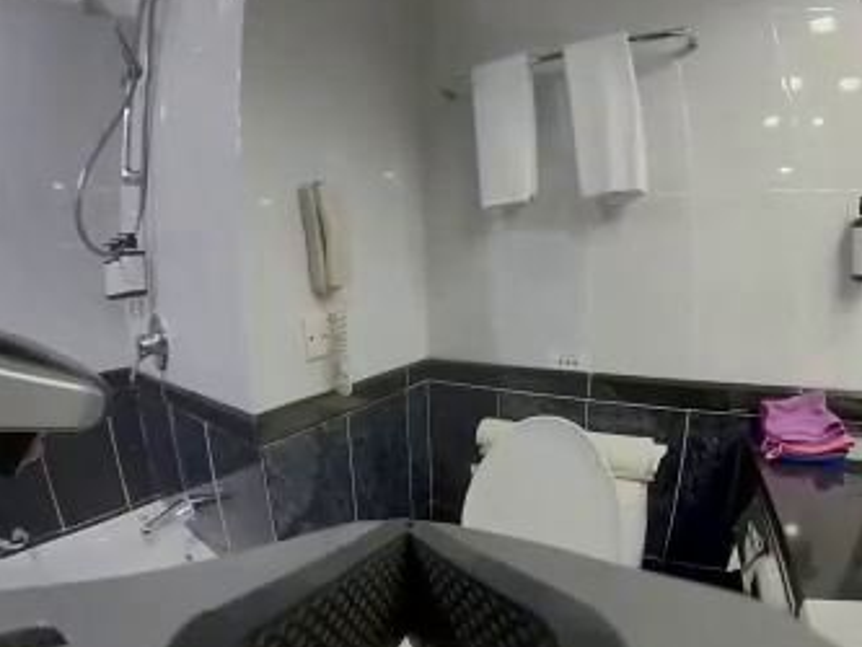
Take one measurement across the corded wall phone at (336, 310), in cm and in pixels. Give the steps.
Physical span: about 42.0 cm
Opposite edges: (317, 181), (348, 391)
Span in pixels = sqrt((348 - 317)^2 + (391 - 181)^2) = 212 px
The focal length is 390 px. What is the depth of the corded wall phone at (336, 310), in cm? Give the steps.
Distance = focal length * physical span / span in pixels = 390 * 42.0 / 212 = 77.3 cm
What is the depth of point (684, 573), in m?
0.757
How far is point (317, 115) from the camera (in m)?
0.751
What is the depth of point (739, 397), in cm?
67.7
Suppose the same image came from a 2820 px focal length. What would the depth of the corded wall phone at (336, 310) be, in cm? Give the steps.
Distance = focal length * physical span / span in pixels = 2820 * 42.0 / 212 = 558.7 cm
